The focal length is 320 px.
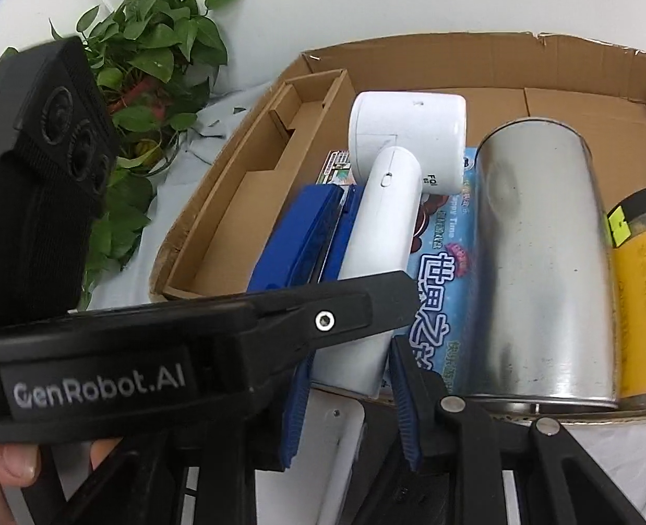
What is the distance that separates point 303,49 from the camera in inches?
18.15

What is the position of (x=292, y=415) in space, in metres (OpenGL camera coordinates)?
(-0.009, -0.041, -0.079)

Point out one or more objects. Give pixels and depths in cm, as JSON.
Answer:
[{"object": "white box", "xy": [317, 479], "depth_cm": 16.2}, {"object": "metal can", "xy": [536, 261], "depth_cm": 12.0}, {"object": "picture box", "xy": [441, 281], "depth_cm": 18.6}, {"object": "open cardboard box", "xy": [453, 46], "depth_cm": 28.9}, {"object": "plant", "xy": [150, 51], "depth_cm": 36.3}, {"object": "white hair dryer", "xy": [390, 218], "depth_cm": 13.6}]

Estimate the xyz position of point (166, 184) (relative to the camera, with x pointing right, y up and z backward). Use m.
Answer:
(-0.253, 0.122, -0.464)

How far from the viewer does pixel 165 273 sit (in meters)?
0.230

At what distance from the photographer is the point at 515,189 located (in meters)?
0.146

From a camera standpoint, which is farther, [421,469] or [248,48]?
[248,48]

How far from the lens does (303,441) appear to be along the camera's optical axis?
0.582ft

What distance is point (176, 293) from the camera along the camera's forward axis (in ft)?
0.729

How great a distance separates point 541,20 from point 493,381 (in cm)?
47.7

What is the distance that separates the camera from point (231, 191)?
0.286 m

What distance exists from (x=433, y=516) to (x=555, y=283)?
13.9 centimetres

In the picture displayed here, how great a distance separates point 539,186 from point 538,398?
0.104 metres

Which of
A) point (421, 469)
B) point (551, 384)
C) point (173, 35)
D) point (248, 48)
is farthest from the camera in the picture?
point (248, 48)

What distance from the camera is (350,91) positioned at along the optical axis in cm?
32.7

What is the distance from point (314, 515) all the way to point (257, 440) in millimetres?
135

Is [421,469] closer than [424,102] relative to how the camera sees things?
Yes

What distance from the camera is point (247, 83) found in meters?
0.552
